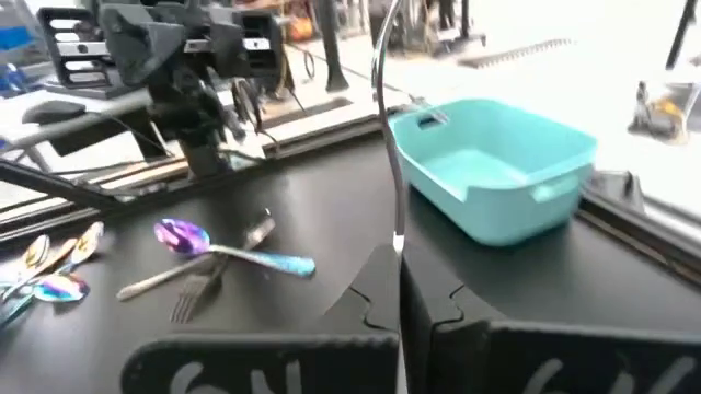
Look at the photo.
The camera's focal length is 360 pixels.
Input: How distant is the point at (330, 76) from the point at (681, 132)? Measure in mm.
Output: It's about 2803 millimetres.
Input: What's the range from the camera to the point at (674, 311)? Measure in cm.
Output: 26.3 centimetres, roughly.
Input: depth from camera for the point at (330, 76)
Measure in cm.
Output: Roughly 361.8 centimetres.
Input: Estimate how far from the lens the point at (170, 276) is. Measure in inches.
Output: I'd say 14.8 inches.
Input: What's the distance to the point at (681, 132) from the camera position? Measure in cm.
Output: 206.8 centimetres.
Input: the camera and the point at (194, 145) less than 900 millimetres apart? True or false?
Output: True.
